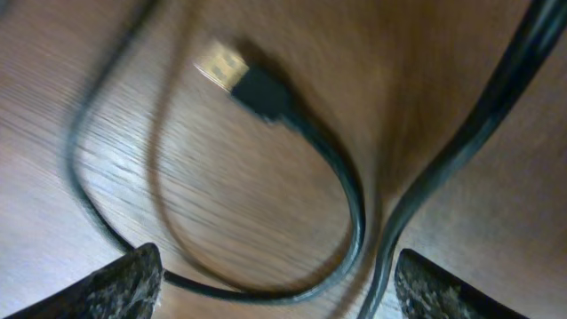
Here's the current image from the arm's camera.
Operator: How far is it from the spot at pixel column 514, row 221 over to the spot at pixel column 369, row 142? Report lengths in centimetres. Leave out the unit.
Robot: 5.7
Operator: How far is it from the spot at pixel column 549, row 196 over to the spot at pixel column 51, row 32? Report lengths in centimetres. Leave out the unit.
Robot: 20.4
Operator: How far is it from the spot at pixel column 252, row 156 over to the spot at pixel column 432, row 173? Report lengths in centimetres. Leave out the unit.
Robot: 6.8
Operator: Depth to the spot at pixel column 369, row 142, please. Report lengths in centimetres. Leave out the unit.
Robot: 10.3
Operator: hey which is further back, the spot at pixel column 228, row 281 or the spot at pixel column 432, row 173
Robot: spot at pixel column 228, row 281
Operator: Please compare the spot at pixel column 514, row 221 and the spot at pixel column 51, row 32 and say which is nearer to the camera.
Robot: spot at pixel column 514, row 221
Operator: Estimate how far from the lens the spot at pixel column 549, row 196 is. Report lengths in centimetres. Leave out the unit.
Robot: 9.3
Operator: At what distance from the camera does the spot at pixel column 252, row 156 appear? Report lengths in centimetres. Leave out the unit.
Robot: 12.1
